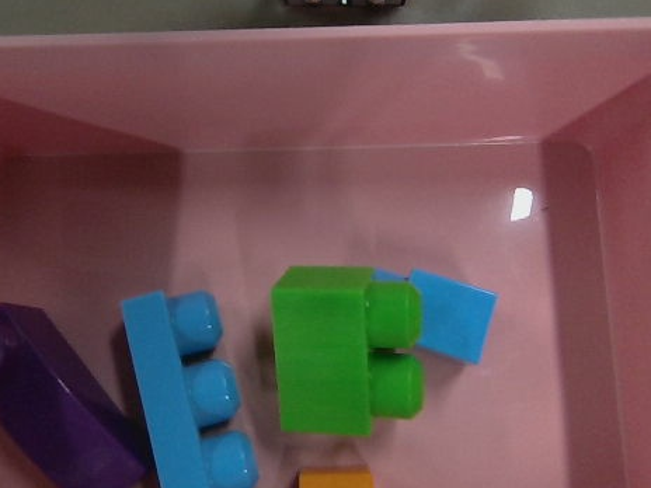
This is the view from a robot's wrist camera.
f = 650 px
Out of pixel [435, 323] and pixel [348, 48], closest to the camera is pixel [348, 48].
Relative to the camera, pixel [271, 443] sits at a depth of 300 mm.
The distance from the camera to pixel [327, 152] is 326 mm.
The Euclidean distance from pixel [271, 443] to pixel [392, 164] measures 146 mm.
The distance between the lens and pixel [392, 164] is 325 mm.
The z-distance from the camera to pixel [571, 321] is 312 mm.
Judging by eye, pixel [142, 197] is 321 mm from the camera.
